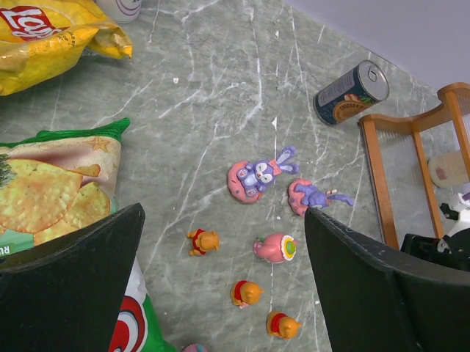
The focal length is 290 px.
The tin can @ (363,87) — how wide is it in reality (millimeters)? 67 mm or so.
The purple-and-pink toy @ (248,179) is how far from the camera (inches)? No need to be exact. Looks like 16 in.
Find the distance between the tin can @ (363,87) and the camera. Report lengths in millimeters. I'd estimate 454 mm.
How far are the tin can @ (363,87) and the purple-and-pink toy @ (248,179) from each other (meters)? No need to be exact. Close to 0.24 m.
